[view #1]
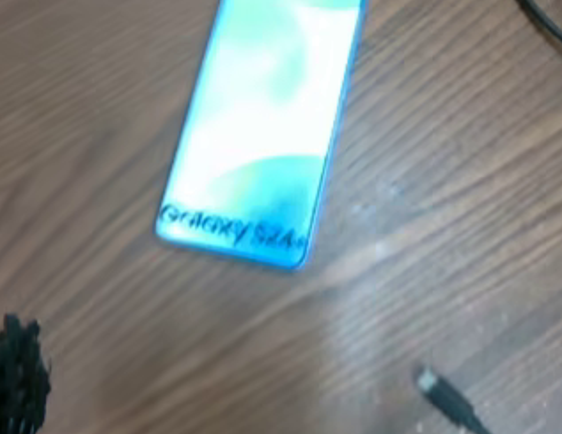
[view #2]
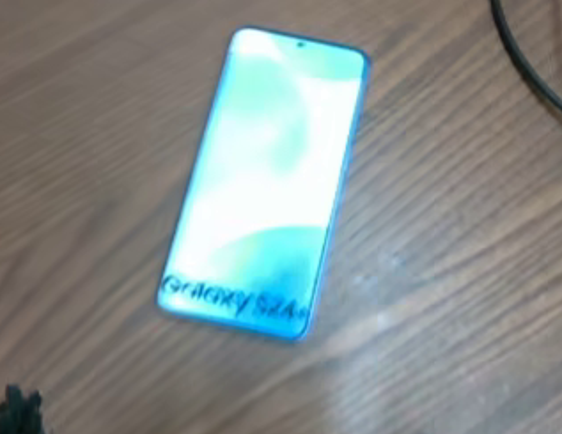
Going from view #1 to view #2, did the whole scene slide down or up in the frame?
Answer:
Down
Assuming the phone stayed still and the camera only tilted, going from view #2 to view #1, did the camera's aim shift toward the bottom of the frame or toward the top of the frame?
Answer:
Toward the bottom of the frame
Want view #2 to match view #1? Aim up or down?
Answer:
Down
